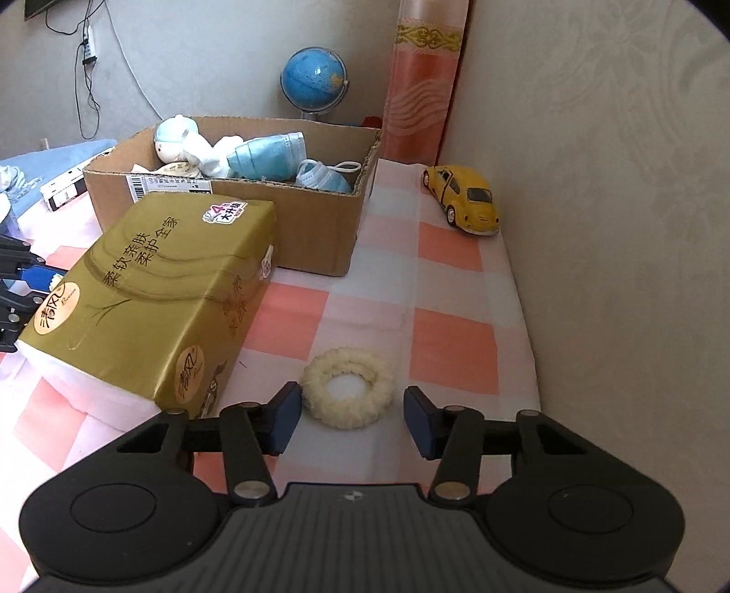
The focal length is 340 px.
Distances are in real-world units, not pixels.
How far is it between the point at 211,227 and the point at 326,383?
9.9 cm

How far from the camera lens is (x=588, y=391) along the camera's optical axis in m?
0.142

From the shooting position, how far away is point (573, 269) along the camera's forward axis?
0.584 feet

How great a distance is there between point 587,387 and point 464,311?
0.100 meters

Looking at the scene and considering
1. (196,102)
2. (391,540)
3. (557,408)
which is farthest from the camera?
(196,102)

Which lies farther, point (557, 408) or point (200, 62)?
point (200, 62)

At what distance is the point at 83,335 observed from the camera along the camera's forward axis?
0.106 meters

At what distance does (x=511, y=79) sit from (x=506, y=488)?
0.423 m

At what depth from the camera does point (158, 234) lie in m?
0.151

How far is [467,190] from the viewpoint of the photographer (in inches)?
11.13

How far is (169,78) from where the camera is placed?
0.951 metres

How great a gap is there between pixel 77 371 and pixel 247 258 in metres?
0.099

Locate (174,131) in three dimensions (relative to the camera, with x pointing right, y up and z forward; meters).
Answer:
(-0.171, 0.171, 0.252)

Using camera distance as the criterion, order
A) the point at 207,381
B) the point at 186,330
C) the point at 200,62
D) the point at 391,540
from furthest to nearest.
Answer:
the point at 200,62
the point at 207,381
the point at 186,330
the point at 391,540

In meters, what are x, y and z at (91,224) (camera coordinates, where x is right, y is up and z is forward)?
(-0.270, 0.091, 0.259)

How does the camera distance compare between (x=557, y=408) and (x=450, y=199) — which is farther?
(x=450, y=199)

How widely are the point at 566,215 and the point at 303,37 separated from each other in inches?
44.61

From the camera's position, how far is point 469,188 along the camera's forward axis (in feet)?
0.930

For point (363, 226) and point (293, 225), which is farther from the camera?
point (363, 226)

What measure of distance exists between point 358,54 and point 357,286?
42.10 inches

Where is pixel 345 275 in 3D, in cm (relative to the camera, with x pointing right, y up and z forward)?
(-0.7, 2.6, 23.1)

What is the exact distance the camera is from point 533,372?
19.3 cm

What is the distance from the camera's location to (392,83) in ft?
2.094
